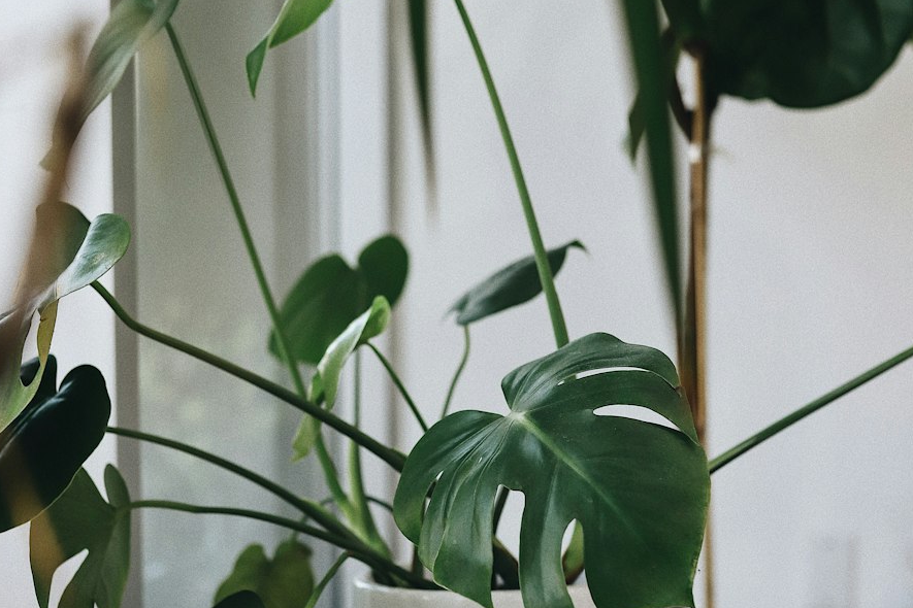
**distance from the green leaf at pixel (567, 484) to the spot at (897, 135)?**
1.74 m

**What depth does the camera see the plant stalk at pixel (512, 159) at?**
1.53 m

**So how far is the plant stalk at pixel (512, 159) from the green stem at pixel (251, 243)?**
0.24 m

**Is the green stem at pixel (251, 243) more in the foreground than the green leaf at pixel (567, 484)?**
No

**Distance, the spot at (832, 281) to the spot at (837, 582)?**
0.46 m

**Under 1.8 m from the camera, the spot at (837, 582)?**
No

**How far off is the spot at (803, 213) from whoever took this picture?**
2.87 m

